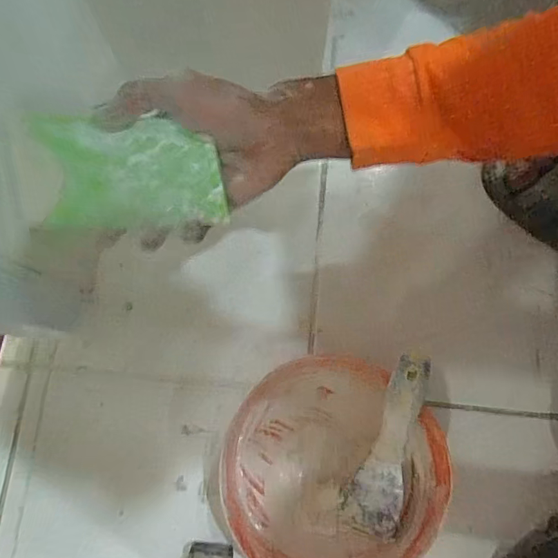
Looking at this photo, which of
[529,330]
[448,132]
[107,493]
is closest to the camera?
[448,132]

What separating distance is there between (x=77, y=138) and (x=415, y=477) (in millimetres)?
425

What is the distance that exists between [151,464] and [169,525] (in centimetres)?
6.2

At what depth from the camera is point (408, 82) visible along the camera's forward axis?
305 mm

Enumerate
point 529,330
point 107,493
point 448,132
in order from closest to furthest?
point 448,132
point 107,493
point 529,330

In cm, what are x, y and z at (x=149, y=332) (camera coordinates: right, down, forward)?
(-14.4, 5.9, 48.4)

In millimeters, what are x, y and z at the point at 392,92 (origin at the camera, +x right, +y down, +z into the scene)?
(81, -132, 308)

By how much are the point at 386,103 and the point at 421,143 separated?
0.040 m

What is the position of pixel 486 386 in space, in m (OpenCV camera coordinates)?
(0.229, 0.118, 0.479)

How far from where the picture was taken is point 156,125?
1.037 ft

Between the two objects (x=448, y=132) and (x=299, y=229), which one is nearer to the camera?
(x=448, y=132)

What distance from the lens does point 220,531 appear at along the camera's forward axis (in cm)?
43.8

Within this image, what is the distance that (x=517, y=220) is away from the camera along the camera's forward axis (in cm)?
49.5

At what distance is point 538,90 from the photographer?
286mm

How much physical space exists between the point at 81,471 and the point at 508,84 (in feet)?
1.675

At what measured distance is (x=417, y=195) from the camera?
0.514 m

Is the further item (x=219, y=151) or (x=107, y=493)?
(x=107, y=493)

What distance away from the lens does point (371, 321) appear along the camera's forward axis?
0.498 meters

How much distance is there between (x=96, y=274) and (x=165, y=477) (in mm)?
227

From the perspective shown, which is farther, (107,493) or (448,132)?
(107,493)

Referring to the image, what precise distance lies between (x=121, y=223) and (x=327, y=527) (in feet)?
1.130

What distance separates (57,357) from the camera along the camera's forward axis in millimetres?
469

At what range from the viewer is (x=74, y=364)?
1.542 feet
